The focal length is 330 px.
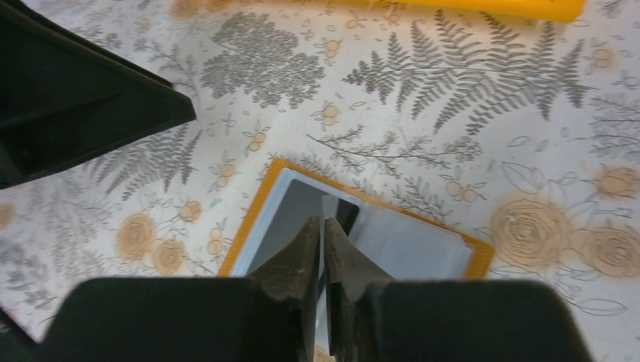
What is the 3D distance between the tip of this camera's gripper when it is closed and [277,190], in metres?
0.09

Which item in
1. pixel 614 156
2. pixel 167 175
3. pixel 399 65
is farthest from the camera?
pixel 167 175

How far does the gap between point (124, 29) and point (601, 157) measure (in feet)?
1.44

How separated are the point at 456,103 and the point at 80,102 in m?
0.21

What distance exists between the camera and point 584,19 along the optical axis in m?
0.21

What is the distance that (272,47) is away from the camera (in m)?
0.28

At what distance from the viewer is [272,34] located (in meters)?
0.29

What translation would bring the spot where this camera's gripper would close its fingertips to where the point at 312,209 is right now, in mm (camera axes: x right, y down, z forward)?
(-7, -2, 70)

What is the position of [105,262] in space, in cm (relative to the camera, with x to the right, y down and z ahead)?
(-18.4, 6.6, 27.3)

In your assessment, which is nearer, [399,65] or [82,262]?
[399,65]

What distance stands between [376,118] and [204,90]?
159mm

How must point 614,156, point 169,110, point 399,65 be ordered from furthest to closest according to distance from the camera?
point 399,65 > point 614,156 > point 169,110

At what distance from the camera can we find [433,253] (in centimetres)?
19.7

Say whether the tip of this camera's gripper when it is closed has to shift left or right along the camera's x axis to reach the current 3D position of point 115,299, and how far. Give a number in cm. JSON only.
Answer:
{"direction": "left", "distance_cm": 2.0}

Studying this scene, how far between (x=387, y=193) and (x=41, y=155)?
7.23 inches

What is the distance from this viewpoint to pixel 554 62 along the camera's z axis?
21.0cm

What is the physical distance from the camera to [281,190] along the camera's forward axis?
230mm

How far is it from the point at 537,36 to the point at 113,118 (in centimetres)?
26.0

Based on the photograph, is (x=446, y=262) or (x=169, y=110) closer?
(x=169, y=110)

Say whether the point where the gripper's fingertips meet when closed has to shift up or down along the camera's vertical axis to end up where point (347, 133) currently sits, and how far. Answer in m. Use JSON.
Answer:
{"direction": "up", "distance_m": 0.056}

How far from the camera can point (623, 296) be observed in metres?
0.17

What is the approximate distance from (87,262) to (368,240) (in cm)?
24.5

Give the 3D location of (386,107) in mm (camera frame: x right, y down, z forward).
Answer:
(45, -56, 236)

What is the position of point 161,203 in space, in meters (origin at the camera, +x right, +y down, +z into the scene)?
(-0.136, 0.016, 0.272)

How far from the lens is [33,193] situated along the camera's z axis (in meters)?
0.32

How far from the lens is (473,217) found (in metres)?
0.20

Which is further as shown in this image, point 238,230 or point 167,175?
point 167,175
